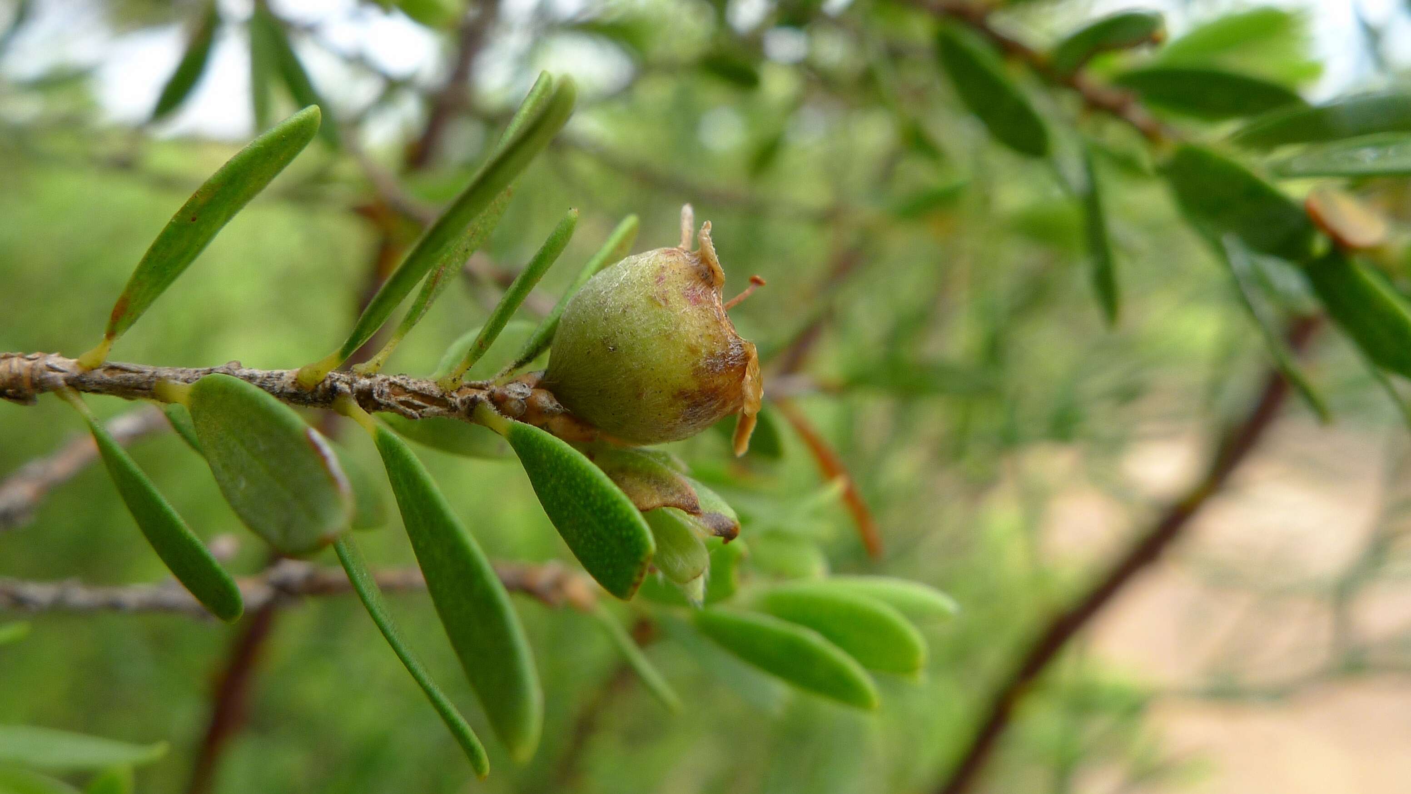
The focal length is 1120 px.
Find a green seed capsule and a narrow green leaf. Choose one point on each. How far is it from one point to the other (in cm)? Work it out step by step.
Green seed capsule: at (656, 351), depth ≈ 4.6 cm
Narrow green leaf: at (469, 601), depth ≈ 4.1 cm
Gap across the image ≈ 1.2 cm
Depth gap = 4.6 − 4.1 = 0.5 cm
Straight-line distance = √(gap across the image² + depth gap²) = √(1.2² + 0.5²) = 1.3 cm
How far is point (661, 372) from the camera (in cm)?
4.6
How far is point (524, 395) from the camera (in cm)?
5.0
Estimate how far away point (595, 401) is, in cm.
4.8
